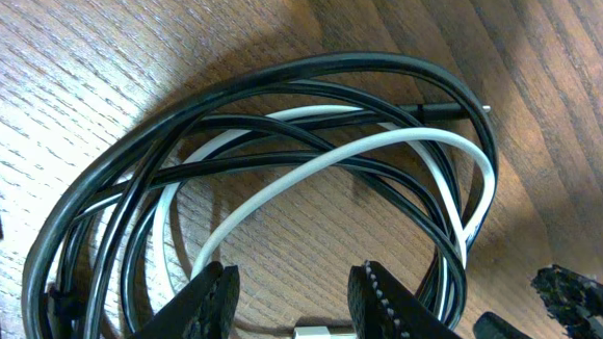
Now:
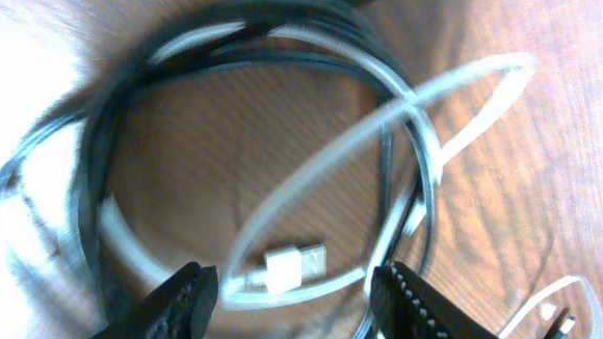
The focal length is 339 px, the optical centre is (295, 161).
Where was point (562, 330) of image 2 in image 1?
out of view
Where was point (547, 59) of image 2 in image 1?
out of view
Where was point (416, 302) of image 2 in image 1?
on the gripper
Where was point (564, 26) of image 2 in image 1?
out of view
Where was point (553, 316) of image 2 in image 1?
out of view
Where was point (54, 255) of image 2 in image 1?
out of view
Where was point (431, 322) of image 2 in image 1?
on the gripper
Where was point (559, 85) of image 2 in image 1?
out of view
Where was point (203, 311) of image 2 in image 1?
on the gripper
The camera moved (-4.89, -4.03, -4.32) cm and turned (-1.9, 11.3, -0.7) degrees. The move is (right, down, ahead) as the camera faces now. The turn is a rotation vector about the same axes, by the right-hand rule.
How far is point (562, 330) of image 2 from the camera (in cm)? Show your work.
Same point in image 1: out of view, so can't triangulate
Depth: about 29.1 cm
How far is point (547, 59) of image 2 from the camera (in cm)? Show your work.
Same point in image 1: out of view, so can't triangulate
Depth: about 15.9 cm
